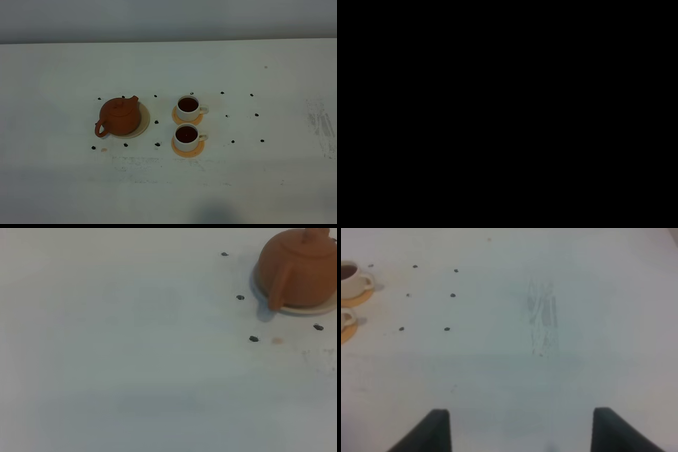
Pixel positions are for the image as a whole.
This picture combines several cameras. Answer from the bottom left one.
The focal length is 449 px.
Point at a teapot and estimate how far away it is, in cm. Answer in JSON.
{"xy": [300, 267], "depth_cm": 43.1}
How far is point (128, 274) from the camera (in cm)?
52.6
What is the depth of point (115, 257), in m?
0.545
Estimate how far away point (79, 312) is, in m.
0.491
